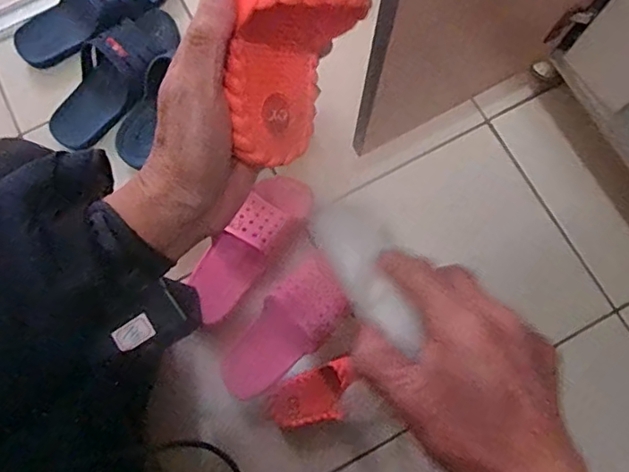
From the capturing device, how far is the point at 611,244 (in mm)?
794

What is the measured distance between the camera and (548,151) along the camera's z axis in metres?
0.823

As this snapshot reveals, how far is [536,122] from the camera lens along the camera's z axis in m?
0.823

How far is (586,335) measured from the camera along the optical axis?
76.9 centimetres

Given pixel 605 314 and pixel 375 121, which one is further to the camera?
pixel 605 314

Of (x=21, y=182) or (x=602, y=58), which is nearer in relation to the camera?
(x=21, y=182)

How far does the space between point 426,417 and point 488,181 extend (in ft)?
2.065

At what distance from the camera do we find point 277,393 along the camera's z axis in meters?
0.712

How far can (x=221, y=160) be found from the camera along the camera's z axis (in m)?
0.299

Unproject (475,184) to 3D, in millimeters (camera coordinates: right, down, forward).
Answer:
(251, -81, 823)

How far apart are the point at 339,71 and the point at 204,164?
532mm

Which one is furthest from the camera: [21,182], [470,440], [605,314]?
[605,314]

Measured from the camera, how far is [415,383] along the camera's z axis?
0.265 meters

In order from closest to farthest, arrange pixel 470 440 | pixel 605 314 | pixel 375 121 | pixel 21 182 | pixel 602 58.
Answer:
pixel 470 440 → pixel 21 182 → pixel 375 121 → pixel 602 58 → pixel 605 314

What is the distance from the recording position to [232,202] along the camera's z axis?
0.319 m

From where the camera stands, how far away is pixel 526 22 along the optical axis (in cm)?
56.7

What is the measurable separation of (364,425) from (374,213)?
0.309 meters

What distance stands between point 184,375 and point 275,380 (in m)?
0.123

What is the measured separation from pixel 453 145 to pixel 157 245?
0.614 m

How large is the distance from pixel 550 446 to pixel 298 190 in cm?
53.9

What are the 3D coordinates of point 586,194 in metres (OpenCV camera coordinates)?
(0.417, -0.064, 0.814)

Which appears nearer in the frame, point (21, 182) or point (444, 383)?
point (444, 383)

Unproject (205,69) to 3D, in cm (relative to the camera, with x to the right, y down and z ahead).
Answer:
(-5.9, -9.0, 27.5)
